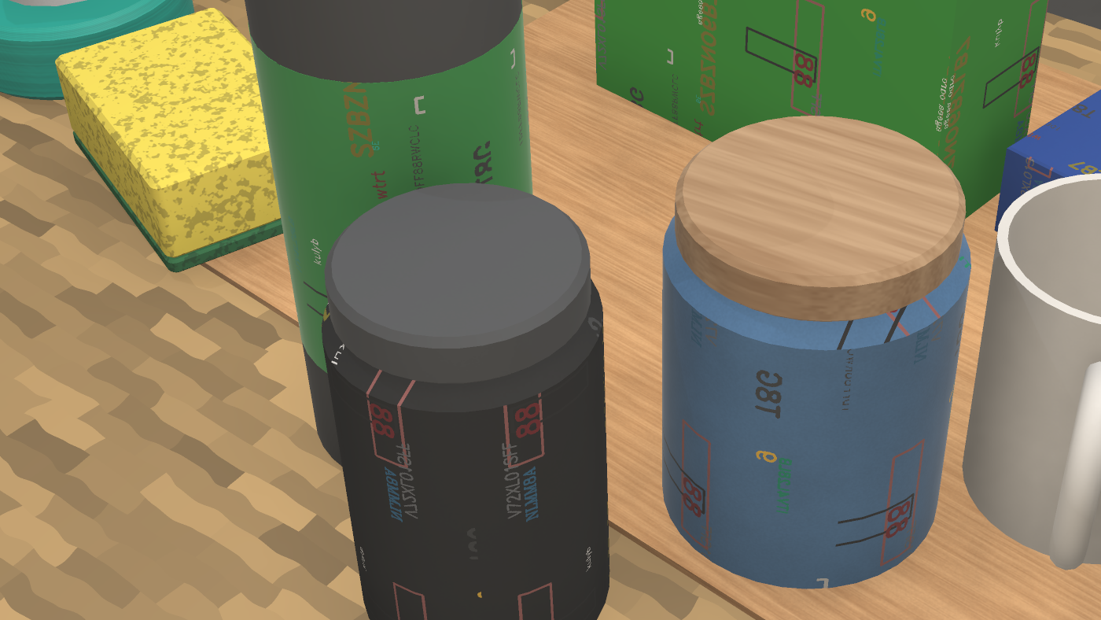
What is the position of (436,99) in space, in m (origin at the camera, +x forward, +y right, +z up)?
(0.469, -0.030, 0.056)

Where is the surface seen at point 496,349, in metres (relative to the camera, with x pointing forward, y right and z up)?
(0.425, -0.013, -0.010)

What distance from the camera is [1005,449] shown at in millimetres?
517

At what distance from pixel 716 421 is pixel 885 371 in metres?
0.05

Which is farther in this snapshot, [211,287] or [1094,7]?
[1094,7]

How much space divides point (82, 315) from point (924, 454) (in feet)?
1.01

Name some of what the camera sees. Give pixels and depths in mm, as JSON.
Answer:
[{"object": "mug", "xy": [1042, 376], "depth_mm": 490}, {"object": "sponge", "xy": [178, 134], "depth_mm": 646}]

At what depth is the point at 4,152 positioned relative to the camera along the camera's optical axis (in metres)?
0.72

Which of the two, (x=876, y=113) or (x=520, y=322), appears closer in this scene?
(x=520, y=322)

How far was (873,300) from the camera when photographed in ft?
1.47

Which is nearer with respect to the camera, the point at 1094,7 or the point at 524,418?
the point at 524,418

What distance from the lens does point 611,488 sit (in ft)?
1.82

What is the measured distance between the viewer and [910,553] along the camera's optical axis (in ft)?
1.71

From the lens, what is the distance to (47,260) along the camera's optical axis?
662 millimetres

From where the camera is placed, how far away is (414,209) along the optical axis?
0.46m

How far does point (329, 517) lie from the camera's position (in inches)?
21.79

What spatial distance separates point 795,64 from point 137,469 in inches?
10.76

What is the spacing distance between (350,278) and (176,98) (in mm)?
252
